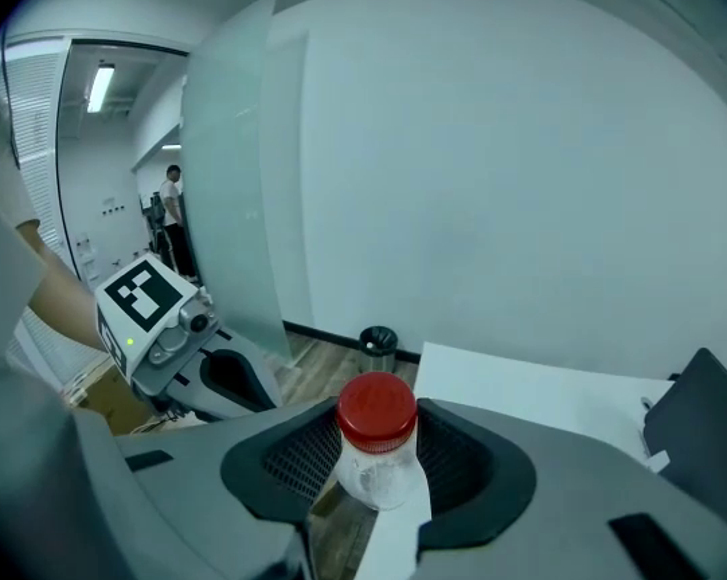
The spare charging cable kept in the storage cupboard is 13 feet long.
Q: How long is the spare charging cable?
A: The spare charging cable is 13 feet long.
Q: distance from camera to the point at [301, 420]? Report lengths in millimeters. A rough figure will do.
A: 78 mm.
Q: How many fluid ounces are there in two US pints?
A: There are 32 US fluid ounces in two US pints.
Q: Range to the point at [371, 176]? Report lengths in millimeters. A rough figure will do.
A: 987 mm.
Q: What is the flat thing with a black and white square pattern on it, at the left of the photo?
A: It is a printed marker tag attached to another gripper device.
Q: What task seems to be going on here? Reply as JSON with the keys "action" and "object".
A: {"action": "gripping", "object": "bottle"}
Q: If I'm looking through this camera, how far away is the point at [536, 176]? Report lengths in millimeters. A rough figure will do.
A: 684 mm.
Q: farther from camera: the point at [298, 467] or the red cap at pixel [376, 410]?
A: The red cap at pixel [376, 410].
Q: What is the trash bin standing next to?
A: the wall
